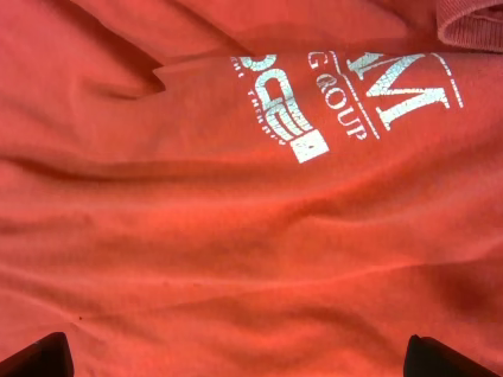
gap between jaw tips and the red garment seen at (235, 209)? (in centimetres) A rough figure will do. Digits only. 11
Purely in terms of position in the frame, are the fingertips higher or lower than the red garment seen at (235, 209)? lower
